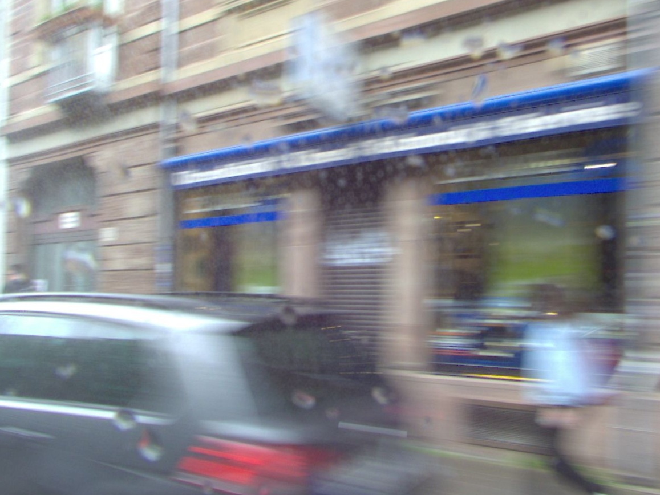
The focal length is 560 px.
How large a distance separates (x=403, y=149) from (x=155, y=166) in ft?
12.4

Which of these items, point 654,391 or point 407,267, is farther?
point 407,267

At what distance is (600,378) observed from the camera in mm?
3457

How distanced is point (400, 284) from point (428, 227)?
0.63 meters

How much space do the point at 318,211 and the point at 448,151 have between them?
1.74m

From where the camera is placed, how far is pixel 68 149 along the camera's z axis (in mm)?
8992

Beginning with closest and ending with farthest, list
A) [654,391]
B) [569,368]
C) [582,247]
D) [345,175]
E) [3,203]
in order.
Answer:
[569,368], [654,391], [582,247], [345,175], [3,203]

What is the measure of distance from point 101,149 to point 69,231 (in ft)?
5.24

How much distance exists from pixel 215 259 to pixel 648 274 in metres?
5.91

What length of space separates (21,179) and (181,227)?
12.9 ft

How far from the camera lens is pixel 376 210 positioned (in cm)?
617

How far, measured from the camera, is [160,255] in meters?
7.65

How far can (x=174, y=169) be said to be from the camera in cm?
758

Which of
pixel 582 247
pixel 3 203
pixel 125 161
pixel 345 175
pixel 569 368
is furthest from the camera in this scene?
pixel 3 203

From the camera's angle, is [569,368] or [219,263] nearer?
[569,368]

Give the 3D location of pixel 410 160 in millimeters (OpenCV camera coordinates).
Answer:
(828, -850, 5777)

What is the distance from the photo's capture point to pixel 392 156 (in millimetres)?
5721

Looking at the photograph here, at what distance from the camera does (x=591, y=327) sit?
344cm

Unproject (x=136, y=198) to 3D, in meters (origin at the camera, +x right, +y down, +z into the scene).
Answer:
(-2.69, -0.65, 7.96)

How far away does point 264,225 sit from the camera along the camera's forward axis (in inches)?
302

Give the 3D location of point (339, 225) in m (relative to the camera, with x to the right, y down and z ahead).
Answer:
(0.11, -0.24, 6.47)

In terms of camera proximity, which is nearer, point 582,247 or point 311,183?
point 582,247

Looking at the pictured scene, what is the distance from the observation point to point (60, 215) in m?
9.40
